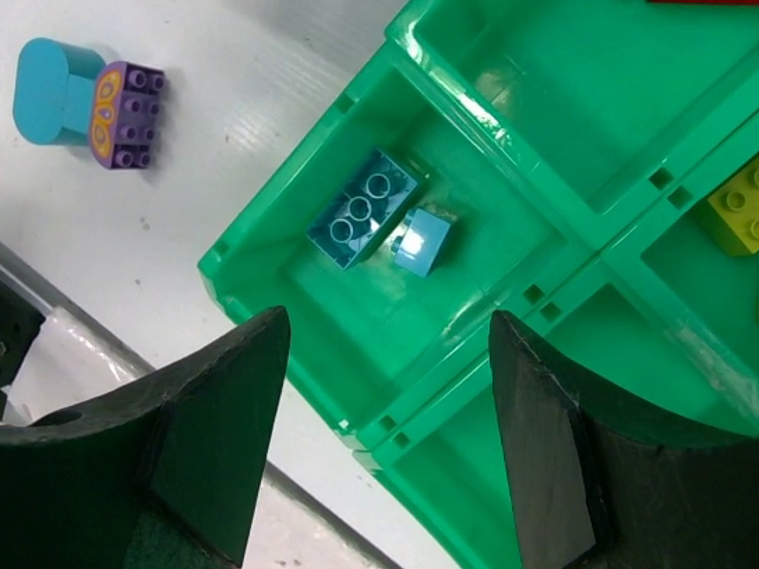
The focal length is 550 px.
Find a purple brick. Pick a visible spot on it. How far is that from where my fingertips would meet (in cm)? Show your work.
Where the fingertips would meet: pixel (385, 322), depth ≈ 14.9 cm
Purple brick: pixel (123, 134), depth ≈ 32.1 cm
Forward = object depth - fingertip depth = 32.1 - 14.9 = 17.2 cm
Right of the fingertips ≈ -16.1 cm
Down from the fingertips ≈ -8.9 cm
Straight-line distance = sqrt(forward^2 + right^2 + down^2) = sqrt(17.2^2 + (-16.1)^2 + (-8.9)^2) = 25.2 cm
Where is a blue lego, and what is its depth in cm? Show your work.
Location: (353, 222)
Opposite edges: (328, 254), (401, 166)
Span in the image = sqrt((401 - 328)^2 + (254 - 166)^2) = 114 px
True span ≈ 6.3 cm
Distance = focal length * true span / span in the image = 550 * 6.3 / 114 = 30.4 cm
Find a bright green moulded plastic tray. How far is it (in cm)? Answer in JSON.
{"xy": [564, 113], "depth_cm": 27.6}
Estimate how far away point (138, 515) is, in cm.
7.0
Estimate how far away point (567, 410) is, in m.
0.080
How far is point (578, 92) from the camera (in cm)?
27.3
